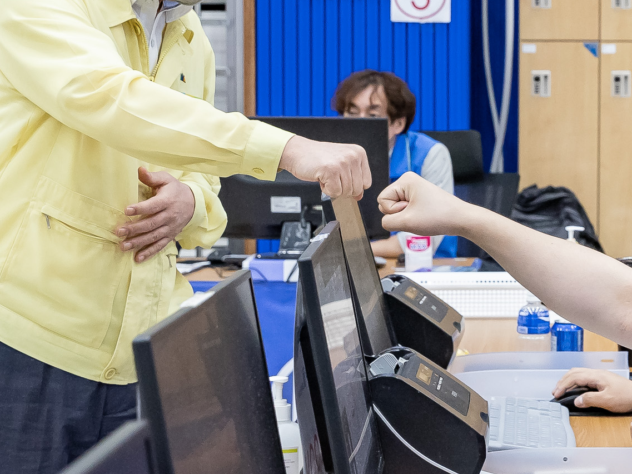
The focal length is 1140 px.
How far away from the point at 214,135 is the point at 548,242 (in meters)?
0.83

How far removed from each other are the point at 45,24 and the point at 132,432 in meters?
1.01

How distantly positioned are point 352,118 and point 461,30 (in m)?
2.09

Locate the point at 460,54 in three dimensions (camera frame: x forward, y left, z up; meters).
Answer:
(5.24, -0.67, 0.85)

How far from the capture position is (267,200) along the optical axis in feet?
11.7

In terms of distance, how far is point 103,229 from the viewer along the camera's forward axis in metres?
1.66

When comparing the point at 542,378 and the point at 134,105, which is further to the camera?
the point at 542,378

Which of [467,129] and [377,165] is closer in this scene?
[377,165]

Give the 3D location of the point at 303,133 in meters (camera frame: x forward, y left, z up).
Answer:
(3.28, 0.03, 0.30)

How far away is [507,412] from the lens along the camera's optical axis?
2075 mm

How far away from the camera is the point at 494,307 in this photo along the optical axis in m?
3.18

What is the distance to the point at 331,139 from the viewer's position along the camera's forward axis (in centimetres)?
331

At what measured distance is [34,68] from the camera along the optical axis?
60.8 inches

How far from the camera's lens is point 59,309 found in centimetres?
164

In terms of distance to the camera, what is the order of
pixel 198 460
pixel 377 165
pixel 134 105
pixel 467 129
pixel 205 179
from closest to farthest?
1. pixel 198 460
2. pixel 134 105
3. pixel 205 179
4. pixel 377 165
5. pixel 467 129

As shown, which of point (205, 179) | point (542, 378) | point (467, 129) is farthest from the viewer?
point (467, 129)

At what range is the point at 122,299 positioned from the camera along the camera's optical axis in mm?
1699

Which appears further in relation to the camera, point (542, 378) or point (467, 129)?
point (467, 129)

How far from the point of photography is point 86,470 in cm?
62

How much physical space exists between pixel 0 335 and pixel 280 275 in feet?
5.86

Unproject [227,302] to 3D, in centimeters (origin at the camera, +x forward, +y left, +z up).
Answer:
(109, 8, -6)

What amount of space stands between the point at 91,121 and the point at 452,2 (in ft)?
12.9

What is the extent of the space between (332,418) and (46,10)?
727 mm
